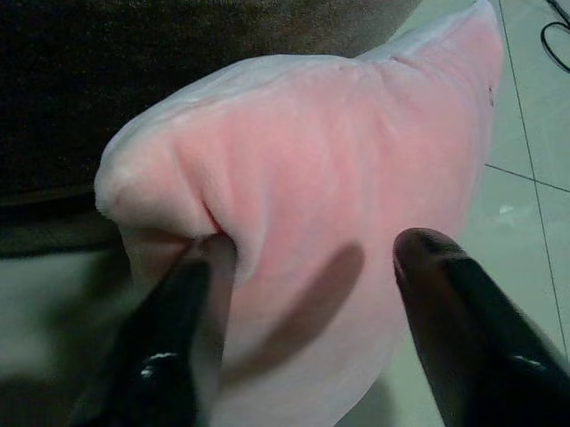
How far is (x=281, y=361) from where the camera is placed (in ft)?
0.452

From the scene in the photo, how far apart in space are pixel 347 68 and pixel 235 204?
78 mm

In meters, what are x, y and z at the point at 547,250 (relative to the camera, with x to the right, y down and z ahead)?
(0.450, 0.065, 0.619)

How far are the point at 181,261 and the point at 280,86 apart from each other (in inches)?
2.43

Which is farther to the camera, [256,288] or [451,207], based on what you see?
[451,207]

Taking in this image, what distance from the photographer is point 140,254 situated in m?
0.103

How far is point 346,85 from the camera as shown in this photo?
132mm

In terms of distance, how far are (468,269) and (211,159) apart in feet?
0.215

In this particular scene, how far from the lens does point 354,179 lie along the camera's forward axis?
122 mm

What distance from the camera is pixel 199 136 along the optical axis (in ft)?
0.303

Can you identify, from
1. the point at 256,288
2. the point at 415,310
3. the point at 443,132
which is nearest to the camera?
the point at 415,310

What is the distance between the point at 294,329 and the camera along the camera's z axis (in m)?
0.131

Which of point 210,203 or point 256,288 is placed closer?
point 210,203

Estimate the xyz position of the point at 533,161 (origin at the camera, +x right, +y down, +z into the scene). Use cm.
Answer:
(47.6, -9.9, 69.0)

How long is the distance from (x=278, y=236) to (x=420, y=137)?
0.083m

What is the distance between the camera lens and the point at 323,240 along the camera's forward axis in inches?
4.67

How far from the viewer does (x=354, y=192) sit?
0.122 m

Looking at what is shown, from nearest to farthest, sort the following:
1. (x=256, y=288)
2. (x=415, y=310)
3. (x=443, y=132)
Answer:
(x=415, y=310) → (x=256, y=288) → (x=443, y=132)

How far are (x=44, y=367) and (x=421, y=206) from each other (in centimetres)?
37.4

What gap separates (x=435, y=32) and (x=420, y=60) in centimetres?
4.8

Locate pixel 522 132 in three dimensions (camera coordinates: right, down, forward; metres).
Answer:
(0.465, -0.159, 0.706)

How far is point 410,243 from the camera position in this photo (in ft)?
0.316

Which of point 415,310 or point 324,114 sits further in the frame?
point 324,114
